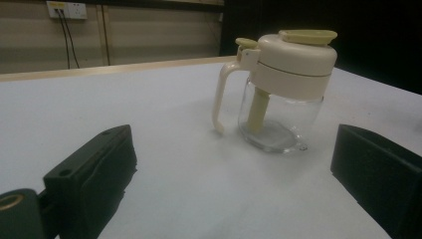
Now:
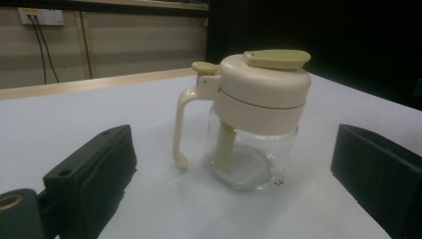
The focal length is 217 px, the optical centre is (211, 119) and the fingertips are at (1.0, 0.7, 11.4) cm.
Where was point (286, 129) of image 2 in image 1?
[313, 96]
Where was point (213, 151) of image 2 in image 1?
[247, 116]
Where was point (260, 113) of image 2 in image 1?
[293, 80]
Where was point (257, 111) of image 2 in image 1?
[290, 77]
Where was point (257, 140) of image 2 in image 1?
[287, 105]
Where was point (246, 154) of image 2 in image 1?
[272, 128]
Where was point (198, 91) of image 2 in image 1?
[240, 62]
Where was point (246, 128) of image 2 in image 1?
[279, 93]
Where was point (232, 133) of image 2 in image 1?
[266, 98]
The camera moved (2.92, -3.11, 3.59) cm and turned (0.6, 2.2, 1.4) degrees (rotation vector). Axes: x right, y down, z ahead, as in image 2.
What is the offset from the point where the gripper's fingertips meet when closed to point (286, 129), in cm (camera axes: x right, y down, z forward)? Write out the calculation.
Same point in image 1: (313, 96)
Lens distortion: small
Corrected for the turn = (313, 96) rotated by (-0.6, -2.2, -1.4) degrees = (302, 96)
Parallax in y = 96 - 129 = -33 px
Pixels from centre = 96 - 119 = -23 px
Depth = (focal length * move down - pixels from centre * move ahead) / parallax = (217 * (-3.11) - (-23) * 3.59) / (-33) = (-674.87 - (-82.57)) / (-33) = -592.3 / (-33) = 17.9 cm
Right of the camera = (x - centre x) * depth / focal length = (286 - 211) * 17.9 / 217 = 6.2 cm
Down from the camera = (y - centre y) * depth / focal length = (129 - 119) * 17.9 / 217 = 0.8 cm
From the fingertips = (right, down, depth) - fingertips = (6.2, 0.8, 17.9) - (1.0, 0.7, 11.4) = (5.2, 0.1, 6.5) cm
Between the fingers? no
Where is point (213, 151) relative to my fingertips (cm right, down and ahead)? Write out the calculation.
Same point in image 1: (247, 116)
Lens distortion: small
Corrected for the turn = (247, 116) rotated by (-0.6, -2.2, -1.4) degrees = (238, 118)
Parallax in y = 118 - 151 = -33 px
Pixels from centre = 118 - 119 = -1 px
Depth = (focal length * move down - pixels from centre * move ahead) / parallax = (217 * (-3.11) - (-1) * 3.59) / (-33) = (-674.87 - (-3.59)) / (-33) = -671.28 / (-33) = 20.3 cm
Right of the camera = (x - centre x) * depth / focal length = (213 - 211) * 20.3 / 217 = 0.2 cm
Down from the camera = (y - centre y) * depth / focal length = (151 - 119) * 20.3 / 217 = 3.0 cm
From the fingertips = (right, down, depth) - fingertips = (0.2, 3.0, 20.3) - (1.0, 0.7, 11.4) = (-0.8, 2.3, 8.9) cm
Between the fingers? no
